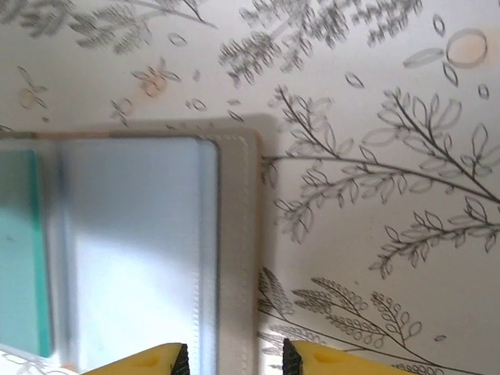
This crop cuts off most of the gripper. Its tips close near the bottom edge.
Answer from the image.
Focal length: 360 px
**Question:** you're the gripper. is the card holder at (110, 246) less than 3.4 inches from your fingertips? (yes/no)
**Answer:** yes

